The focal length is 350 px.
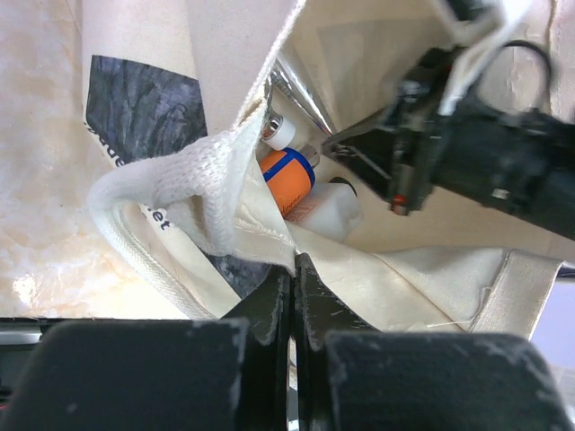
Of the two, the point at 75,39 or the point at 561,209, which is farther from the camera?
the point at 75,39

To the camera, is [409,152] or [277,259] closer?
[277,259]

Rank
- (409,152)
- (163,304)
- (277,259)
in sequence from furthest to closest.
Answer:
(163,304) → (409,152) → (277,259)

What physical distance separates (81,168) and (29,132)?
0.040 metres

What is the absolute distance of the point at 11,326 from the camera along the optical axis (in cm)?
25.4

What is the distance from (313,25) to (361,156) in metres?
0.134

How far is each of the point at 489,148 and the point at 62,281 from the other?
313 mm

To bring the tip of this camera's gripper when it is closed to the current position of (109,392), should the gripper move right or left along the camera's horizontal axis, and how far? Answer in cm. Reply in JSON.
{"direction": "left", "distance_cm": 1.7}

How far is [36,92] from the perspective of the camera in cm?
25.0

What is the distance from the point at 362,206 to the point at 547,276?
0.568 feet

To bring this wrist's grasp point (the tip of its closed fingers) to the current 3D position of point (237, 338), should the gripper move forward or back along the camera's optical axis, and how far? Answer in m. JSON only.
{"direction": "back", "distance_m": 0.115}

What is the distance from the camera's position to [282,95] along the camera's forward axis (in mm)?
322

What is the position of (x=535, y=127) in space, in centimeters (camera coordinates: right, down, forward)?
(13.2, -4.8, 18.8)

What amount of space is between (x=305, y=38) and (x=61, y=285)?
0.292 meters

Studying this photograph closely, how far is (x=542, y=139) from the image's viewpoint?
185 millimetres

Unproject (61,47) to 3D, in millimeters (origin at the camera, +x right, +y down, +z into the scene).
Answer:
(-170, -125, 256)

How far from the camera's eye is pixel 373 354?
3.2 cm

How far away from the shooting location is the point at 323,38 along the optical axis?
1.021ft

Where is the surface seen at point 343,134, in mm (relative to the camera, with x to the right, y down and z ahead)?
(40, -63, 271)

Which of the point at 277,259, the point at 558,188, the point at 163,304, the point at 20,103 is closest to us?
the point at 277,259

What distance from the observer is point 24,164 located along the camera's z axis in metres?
0.250

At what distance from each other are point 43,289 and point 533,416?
318 mm

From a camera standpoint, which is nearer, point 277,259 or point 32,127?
point 277,259

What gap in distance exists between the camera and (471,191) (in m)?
0.211

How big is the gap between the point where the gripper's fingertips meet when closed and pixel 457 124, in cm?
13.0

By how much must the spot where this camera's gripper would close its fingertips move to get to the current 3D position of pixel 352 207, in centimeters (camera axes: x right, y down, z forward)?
(5.9, -2.7, 19.7)

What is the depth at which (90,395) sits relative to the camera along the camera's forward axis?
3.0cm
